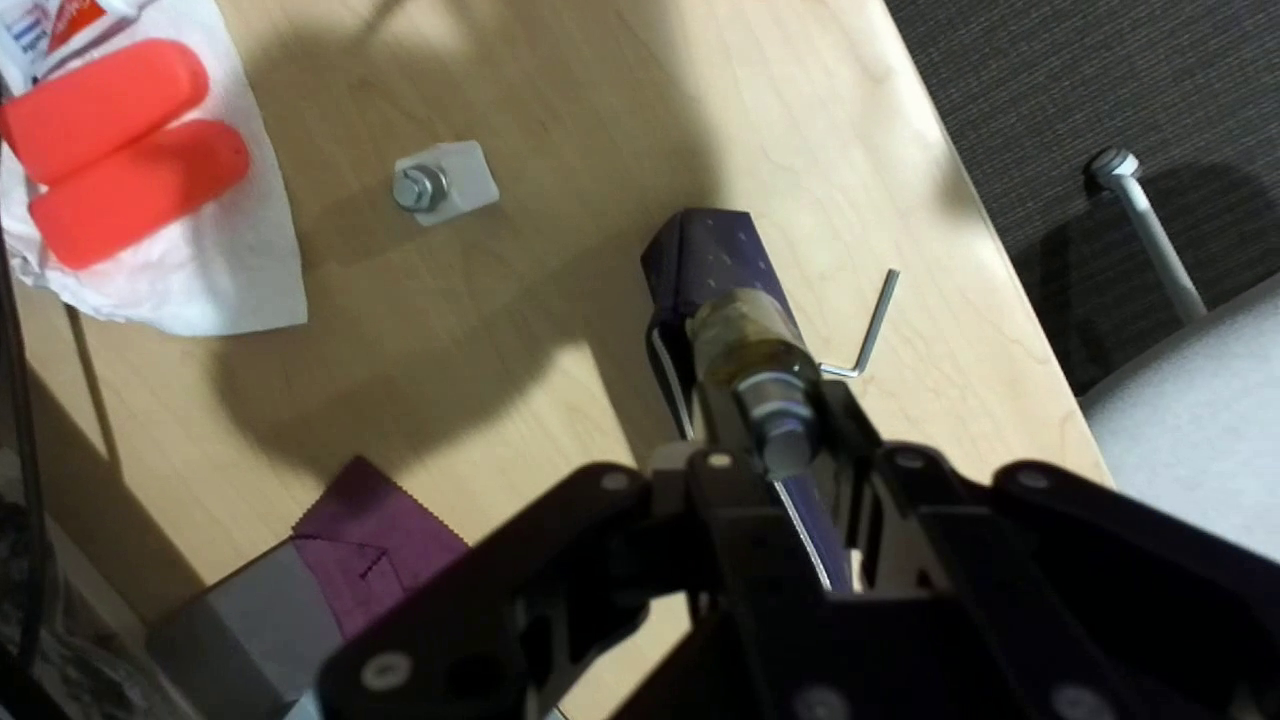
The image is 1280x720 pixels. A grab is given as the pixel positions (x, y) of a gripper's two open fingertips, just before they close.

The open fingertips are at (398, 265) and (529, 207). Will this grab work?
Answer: No

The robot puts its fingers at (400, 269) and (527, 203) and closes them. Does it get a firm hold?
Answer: No

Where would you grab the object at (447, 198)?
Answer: [[372, 214], [506, 154]]

